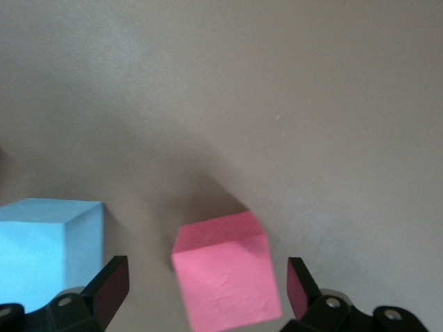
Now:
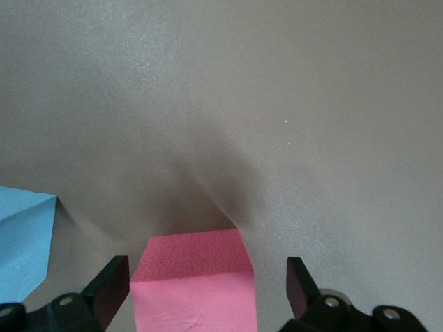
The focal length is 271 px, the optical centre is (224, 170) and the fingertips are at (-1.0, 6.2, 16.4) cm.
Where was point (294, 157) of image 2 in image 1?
[289, 147]
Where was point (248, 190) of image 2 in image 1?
[255, 180]
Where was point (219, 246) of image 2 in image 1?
[236, 224]
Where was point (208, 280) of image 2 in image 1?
[231, 245]
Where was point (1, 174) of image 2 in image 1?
[59, 189]
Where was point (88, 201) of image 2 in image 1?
[127, 203]
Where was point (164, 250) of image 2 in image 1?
[193, 233]
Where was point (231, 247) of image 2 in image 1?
[246, 223]
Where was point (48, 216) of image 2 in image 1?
[98, 218]
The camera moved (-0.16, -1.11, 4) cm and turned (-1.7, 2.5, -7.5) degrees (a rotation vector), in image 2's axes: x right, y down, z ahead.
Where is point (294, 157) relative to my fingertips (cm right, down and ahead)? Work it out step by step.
Match in image 1: (289, 147)
Lens distortion: small
With the camera's turn undone = (289, 147) rotated by (1.7, -2.5, 7.5) degrees = (280, 147)
Shift in x = 280 - 294 = -14 px
Pixels from centre = 280 - 224 = 56 px
Depth = (focal length * move right - pixels from centre * move ahead) / shift = (271 * (-0.16) - 56 * 4) / (-14) = (-43.36 - 224) / (-14) = -267.36 / (-14) = 19.1 cm
Right of the camera = (x - centre x) * depth / focal length = (294 - 224) * 19.1 / 271 = 4.9 cm
Down from the camera = (y - centre y) * depth / focal length = (157 - 170) * 19.1 / 271 = -0.9 cm
Offset = (right, down, depth) - fingertips = (4.9, -0.9, 19.1) - (-1.0, 6.2, 16.4) = (5.9, -7.1, 2.7) cm
Between the fingers? no
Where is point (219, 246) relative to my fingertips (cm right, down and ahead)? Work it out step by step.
Match in image 1: (236, 224)
Lens distortion: small
With the camera's turn undone = (236, 224) rotated by (1.7, -2.5, 7.5) degrees = (218, 216)
Shift in y = 216 - 246 = -30 px
Pixels from centre = 216 - 170 = 46 px
Depth = (focal length * move down - pixels from centre * move ahead) / shift = (271 * (-1.11) - 46 * 4) / (-30) = (-300.81 - 184) / (-30) = -484.81 / (-30) = 16.2 cm
Right of the camera = (x - centre x) * depth / focal length = (219 - 224) * 16.2 / 271 = -0.3 cm
Down from the camera = (y - centre y) * depth / focal length = (246 - 170) * 16.2 / 271 = 4.5 cm
Offset = (right, down, depth) - fingertips = (-0.3, 4.5, 16.2) - (-1.0, 6.2, 16.4) = (0.7, -1.7, -0.2) cm
Between the fingers? maybe
